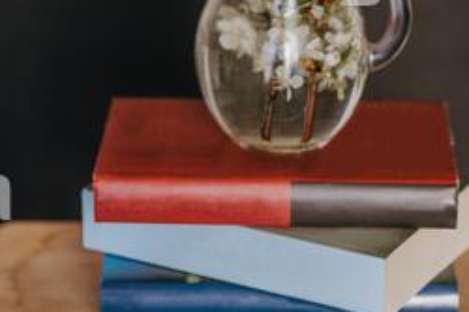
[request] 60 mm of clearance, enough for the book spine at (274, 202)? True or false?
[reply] True
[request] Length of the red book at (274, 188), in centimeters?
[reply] close to 21.5 cm
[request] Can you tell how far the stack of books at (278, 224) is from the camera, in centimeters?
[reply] I'd say 125.3 cm.
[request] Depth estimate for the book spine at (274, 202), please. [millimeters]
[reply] It's roughly 1250 mm from the lens.
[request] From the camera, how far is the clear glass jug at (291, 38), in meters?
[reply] Somewhere near 1.261 m.
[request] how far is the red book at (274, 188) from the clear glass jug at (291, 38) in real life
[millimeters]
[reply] I'd say 90 mm.
